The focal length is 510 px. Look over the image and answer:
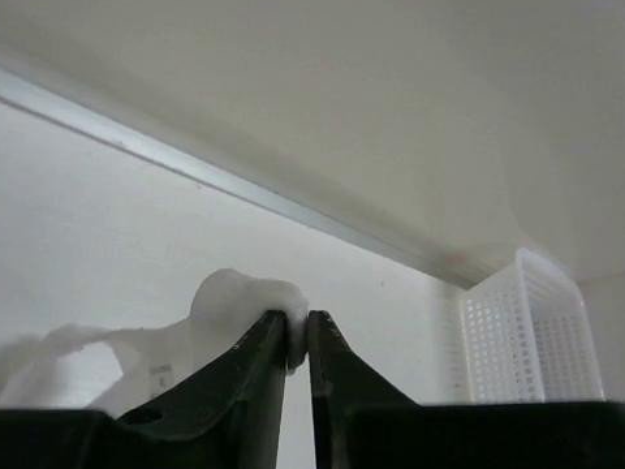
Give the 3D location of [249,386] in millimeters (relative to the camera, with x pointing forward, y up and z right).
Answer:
(88, -27, -11)

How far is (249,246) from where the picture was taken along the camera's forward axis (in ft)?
1.47

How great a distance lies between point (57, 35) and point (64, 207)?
0.11 m

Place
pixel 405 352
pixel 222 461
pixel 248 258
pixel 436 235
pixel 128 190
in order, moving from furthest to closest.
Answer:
pixel 436 235 → pixel 405 352 → pixel 248 258 → pixel 128 190 → pixel 222 461

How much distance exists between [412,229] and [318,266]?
160 millimetres

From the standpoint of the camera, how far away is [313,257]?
50.6cm

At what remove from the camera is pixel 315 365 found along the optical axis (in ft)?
0.33

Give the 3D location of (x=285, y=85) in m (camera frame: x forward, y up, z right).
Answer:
(0.375, 0.108, -0.019)

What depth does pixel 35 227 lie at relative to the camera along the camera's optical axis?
0.32m

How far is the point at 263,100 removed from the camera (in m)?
0.39

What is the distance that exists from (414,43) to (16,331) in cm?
30.5

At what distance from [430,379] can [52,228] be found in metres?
0.44

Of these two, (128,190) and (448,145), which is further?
(448,145)

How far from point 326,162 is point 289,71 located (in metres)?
0.12

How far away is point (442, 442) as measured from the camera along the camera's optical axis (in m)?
0.03

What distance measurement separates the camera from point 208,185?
1.430ft

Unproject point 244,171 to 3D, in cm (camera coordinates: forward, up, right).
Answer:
(47.2, 5.8, -6.3)

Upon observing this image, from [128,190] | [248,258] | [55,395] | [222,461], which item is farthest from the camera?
[248,258]

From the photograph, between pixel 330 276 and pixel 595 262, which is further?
pixel 595 262

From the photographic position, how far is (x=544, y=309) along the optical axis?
79.7 cm

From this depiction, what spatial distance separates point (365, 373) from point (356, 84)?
0.31 meters

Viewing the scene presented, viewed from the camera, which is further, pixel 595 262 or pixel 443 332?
pixel 595 262

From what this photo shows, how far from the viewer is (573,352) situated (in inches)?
30.18
